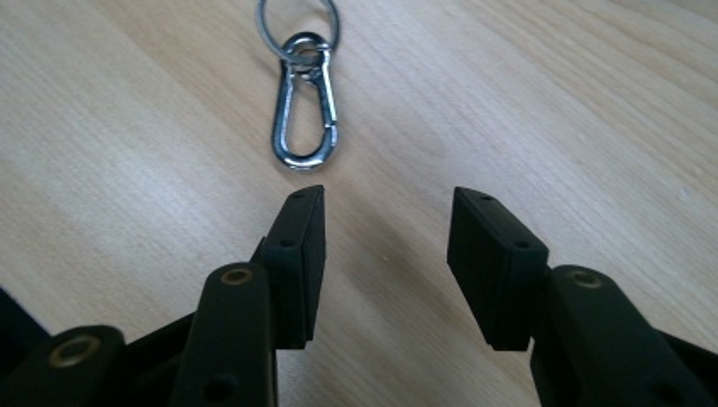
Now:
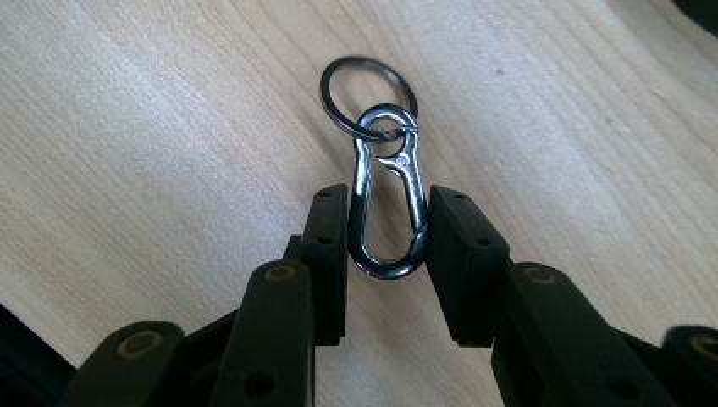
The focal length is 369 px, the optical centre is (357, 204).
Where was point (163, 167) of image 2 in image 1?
[163, 129]
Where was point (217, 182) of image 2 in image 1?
[213, 136]
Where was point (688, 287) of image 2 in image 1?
[688, 176]
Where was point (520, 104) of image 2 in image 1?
[472, 33]
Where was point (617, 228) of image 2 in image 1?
[595, 127]
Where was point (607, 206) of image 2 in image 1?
[578, 108]
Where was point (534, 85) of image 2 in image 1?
[480, 16]
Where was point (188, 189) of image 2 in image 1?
[186, 146]
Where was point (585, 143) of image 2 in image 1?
[539, 56]
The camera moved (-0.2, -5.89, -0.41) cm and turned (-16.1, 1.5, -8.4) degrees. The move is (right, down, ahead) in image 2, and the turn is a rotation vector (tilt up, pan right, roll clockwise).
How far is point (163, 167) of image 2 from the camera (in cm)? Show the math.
Same point in image 1: (163, 129)
Lens distortion: small
With the camera's turn undone = (163, 129) rotated by (16.1, -1.5, 8.4) degrees = (149, -24)
Shift in y = -24 - 167 = -191 px
Pixels from centre = -24 - 204 = -228 px
Depth = (focal length * move down - pixels from centre * move ahead) / shift = (369 * (-5.89) - (-228) * (-0.41)) / (-191) = (-2173.41 - 93.48) / (-191) = -2266.89 / (-191) = 11.9 cm
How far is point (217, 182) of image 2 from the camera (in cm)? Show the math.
Same point in image 1: (213, 136)
Lens distortion: small
With the camera's turn undone = (213, 136) rotated by (16.1, -1.5, 8.4) degrees = (206, -6)
Shift in y = -6 - 182 = -188 px
Pixels from centre = -6 - 204 = -210 px
Depth = (focal length * move down - pixels from centre * move ahead) / shift = (369 * (-5.89) - (-210) * (-0.41)) / (-188) = (-2173.41 - 86.1) / (-188) = -2259.51 / (-188) = 12.0 cm
